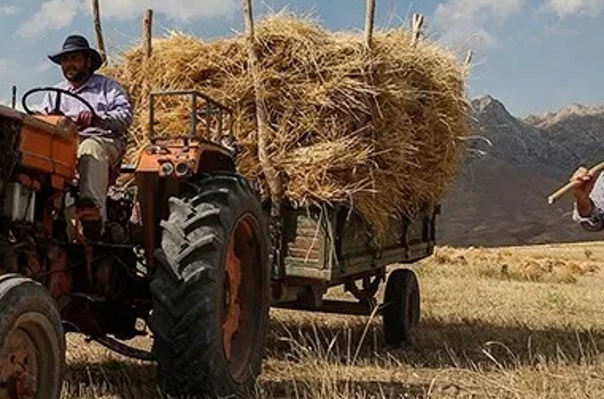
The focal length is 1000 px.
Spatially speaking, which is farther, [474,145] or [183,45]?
[474,145]

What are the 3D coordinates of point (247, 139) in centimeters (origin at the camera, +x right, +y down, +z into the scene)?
(-43, -47, 781)

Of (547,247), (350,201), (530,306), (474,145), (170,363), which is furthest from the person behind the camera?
(547,247)

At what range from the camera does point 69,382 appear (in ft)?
20.5

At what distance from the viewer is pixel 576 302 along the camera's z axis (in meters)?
13.1

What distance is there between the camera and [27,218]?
16.1ft

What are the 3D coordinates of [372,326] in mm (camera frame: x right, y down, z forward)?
(685, 1246, 9953)

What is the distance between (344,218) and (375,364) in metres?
1.11

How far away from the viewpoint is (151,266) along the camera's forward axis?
5.95m

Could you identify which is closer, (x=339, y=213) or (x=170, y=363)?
(x=170, y=363)

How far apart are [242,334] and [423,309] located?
18.5 ft

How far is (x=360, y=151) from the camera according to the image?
762cm

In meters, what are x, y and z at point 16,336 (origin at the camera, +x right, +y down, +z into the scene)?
(-1.17, 0.56, 4.05)

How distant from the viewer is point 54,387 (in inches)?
167

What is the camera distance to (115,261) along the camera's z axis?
19.6 feet

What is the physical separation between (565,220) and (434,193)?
4470cm

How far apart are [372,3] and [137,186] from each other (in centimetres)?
283

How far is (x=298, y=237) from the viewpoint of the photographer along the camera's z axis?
7.59m

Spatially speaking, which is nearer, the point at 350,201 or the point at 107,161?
the point at 107,161

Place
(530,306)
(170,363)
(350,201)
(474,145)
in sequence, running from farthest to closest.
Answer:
1. (530,306)
2. (474,145)
3. (350,201)
4. (170,363)

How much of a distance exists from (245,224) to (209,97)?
163 centimetres

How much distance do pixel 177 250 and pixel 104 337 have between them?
82 cm

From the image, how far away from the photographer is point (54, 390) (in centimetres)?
424
